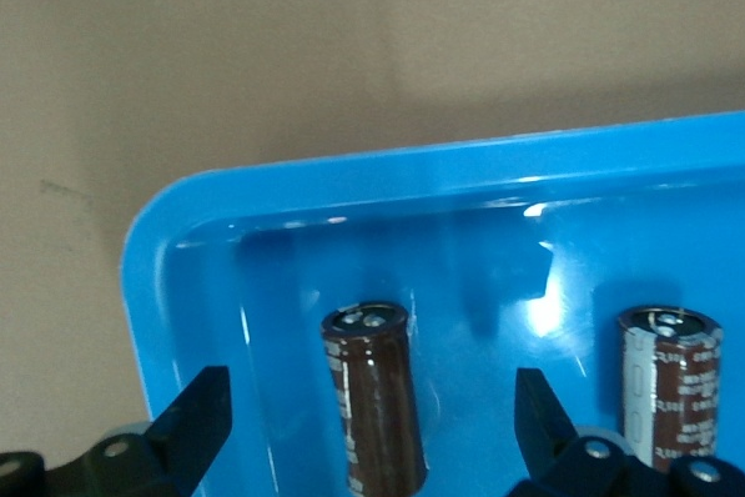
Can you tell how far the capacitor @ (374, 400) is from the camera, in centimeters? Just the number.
15.1

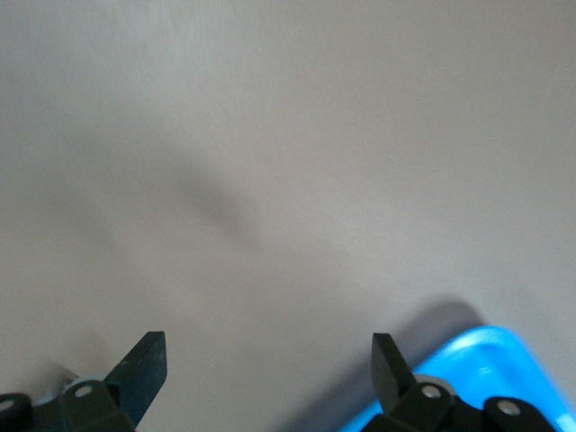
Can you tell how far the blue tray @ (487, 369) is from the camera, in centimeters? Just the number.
29.5

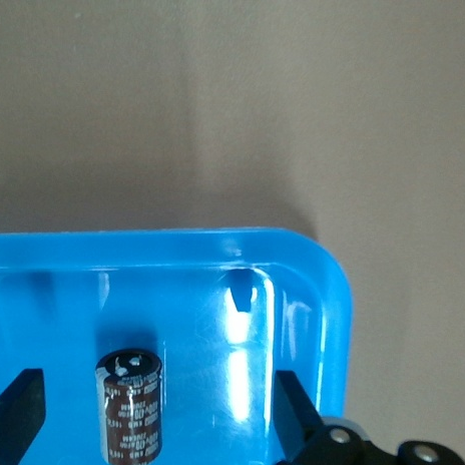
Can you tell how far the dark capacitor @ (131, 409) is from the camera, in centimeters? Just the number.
16.7

